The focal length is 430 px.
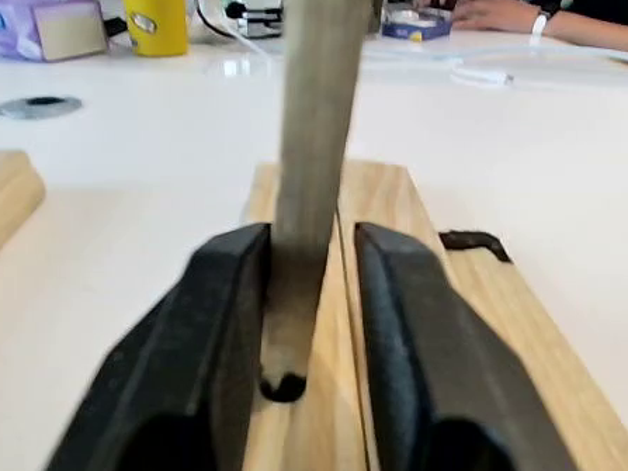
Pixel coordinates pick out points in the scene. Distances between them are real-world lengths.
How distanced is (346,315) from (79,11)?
1.762ft

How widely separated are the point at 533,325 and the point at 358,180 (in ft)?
0.276

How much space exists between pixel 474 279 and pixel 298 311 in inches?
3.01

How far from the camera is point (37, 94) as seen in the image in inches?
13.51

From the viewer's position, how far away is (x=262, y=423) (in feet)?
0.300

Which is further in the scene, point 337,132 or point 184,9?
point 184,9

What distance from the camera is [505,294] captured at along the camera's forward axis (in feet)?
0.455

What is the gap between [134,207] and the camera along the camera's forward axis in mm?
188

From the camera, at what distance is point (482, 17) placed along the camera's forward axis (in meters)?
0.776

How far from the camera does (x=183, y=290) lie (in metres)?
0.070

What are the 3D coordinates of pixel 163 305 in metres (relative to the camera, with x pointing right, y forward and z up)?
(-0.024, 0.067, -0.011)

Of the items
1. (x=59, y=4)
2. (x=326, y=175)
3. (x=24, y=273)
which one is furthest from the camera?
(x=59, y=4)

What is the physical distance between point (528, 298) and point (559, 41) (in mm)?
753

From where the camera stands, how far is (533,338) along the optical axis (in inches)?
4.82

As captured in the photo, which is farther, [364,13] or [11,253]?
[11,253]

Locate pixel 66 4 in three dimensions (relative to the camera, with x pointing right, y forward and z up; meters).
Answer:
(-0.278, 0.462, 0.259)

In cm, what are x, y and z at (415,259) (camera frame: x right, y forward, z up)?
(1.9, 8.0, -0.4)

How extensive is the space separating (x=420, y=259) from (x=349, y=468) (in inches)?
1.67

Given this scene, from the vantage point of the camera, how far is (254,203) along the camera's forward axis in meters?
0.169

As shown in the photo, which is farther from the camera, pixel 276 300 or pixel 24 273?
pixel 24 273

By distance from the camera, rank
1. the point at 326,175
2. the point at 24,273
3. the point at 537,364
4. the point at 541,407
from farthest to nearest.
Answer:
the point at 24,273
the point at 537,364
the point at 326,175
the point at 541,407

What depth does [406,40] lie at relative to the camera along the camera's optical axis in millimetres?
676
